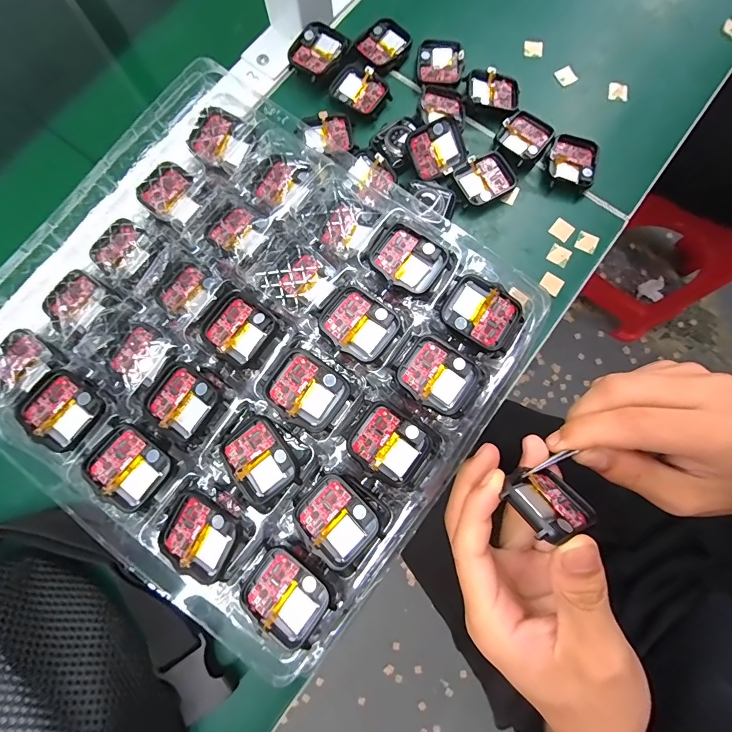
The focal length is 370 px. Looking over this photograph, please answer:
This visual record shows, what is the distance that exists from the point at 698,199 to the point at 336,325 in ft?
2.36

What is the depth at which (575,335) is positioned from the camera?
3.419 feet

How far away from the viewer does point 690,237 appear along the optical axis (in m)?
0.74

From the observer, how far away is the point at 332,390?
0.705ft

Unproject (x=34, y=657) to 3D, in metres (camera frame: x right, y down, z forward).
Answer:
(-0.181, 0.159, 0.201)

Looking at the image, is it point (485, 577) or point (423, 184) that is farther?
point (423, 184)

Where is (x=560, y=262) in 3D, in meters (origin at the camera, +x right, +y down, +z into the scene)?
(0.149, -0.079, 0.284)

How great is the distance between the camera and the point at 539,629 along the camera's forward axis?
179 millimetres

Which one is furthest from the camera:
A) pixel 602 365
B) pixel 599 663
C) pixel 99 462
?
pixel 602 365

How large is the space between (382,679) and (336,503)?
0.92m

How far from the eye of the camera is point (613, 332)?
1.04 meters

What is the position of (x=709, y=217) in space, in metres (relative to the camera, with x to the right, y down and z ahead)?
(0.581, -0.252, 0.625)

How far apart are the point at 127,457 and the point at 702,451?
29.9cm

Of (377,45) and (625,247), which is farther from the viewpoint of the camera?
(625,247)

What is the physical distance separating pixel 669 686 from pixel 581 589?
178 millimetres

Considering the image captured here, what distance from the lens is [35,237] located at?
0.23 meters

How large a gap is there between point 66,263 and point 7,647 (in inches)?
8.76

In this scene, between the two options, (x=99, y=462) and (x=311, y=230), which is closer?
(x=99, y=462)

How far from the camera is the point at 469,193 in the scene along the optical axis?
0.29m

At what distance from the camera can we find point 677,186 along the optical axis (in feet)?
1.94

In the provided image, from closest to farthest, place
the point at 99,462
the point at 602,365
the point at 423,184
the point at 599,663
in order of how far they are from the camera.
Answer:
the point at 599,663, the point at 99,462, the point at 423,184, the point at 602,365

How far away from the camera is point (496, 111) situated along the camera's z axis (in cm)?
29.5

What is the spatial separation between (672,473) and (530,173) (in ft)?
0.77
